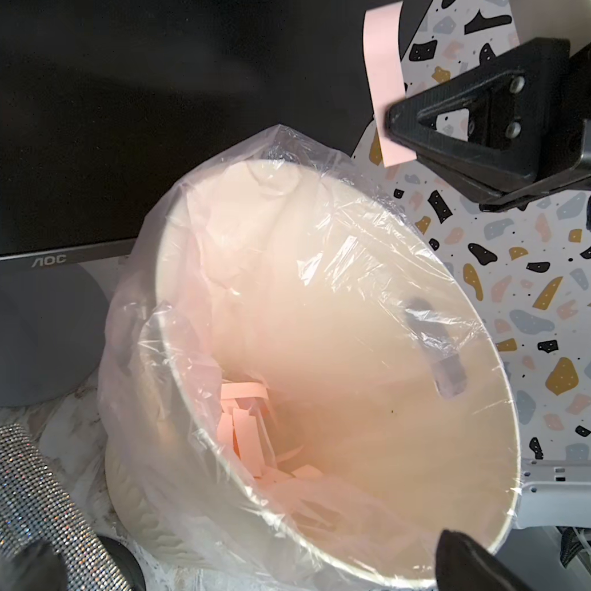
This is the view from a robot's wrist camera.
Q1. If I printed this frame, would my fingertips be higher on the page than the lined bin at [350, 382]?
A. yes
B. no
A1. B.

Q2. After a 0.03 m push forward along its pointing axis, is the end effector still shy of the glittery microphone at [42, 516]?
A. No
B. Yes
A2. B.

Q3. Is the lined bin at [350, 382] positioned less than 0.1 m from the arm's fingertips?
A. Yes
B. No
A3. B.

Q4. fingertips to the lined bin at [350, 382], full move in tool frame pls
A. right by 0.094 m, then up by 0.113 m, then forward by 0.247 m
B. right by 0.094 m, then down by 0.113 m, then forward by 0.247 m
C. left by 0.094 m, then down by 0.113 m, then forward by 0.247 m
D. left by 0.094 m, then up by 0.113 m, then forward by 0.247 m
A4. B.

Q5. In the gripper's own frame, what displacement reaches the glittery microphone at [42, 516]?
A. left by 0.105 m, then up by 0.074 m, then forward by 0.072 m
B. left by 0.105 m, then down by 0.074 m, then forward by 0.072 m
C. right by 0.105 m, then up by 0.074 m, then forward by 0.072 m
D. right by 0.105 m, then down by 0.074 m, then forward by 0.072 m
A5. B.

